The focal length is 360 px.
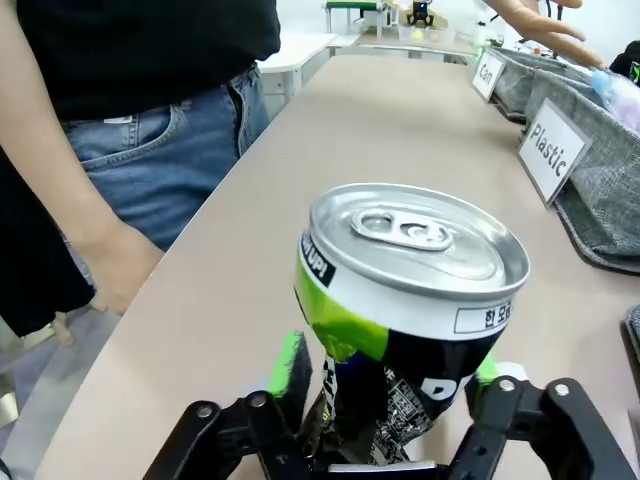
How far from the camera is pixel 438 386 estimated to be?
0.08 m

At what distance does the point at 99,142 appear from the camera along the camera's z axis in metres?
0.32

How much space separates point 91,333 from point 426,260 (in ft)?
5.00

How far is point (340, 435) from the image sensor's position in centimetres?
10.7

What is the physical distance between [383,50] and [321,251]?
166.5 centimetres

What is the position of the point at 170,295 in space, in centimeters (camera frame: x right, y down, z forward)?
(-10.5, 3.5, 23.8)

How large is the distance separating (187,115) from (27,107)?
0.600ft

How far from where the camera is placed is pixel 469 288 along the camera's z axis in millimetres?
72

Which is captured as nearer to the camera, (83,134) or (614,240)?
(614,240)

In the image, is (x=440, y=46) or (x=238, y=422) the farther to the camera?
(x=440, y=46)

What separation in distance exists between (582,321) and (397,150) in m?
0.27

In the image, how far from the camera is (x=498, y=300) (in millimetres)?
74

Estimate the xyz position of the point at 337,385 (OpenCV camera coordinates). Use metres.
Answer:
(0.005, 0.040, 0.098)

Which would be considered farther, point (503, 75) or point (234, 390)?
point (503, 75)

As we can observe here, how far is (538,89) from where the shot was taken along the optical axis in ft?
1.15

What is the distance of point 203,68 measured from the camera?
35.3cm

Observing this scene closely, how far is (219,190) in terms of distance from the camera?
13.41 inches

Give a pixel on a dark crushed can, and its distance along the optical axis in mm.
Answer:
[405, 301], 74 mm
